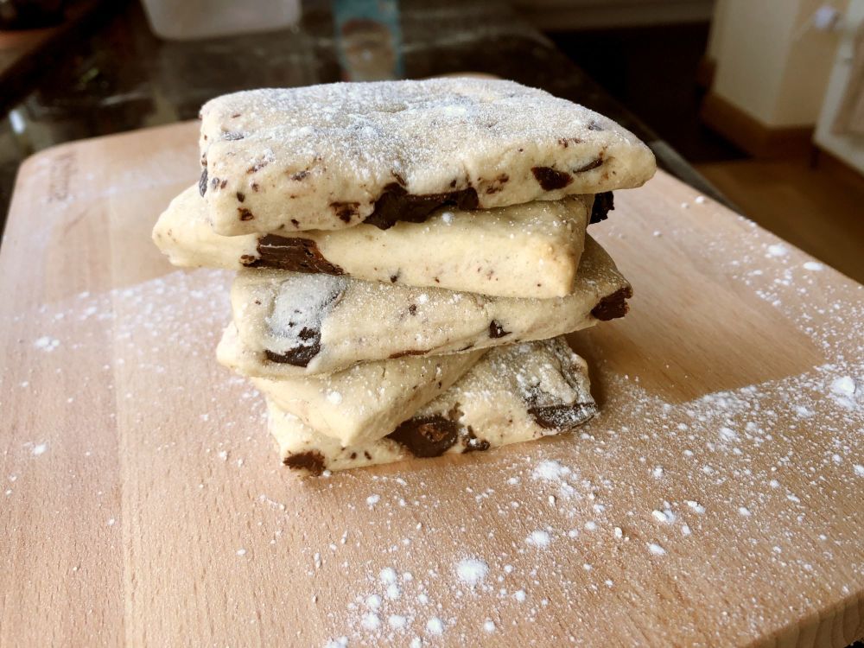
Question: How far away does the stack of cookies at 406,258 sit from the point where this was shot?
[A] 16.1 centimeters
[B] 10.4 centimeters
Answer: A

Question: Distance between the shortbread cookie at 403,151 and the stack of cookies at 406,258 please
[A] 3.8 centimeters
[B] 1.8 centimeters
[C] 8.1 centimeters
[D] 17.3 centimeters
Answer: B

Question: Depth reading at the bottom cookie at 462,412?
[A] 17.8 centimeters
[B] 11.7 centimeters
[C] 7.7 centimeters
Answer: A

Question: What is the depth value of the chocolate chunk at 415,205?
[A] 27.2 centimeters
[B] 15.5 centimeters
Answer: B

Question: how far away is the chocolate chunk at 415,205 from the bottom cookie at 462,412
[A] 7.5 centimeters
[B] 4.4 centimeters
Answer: B

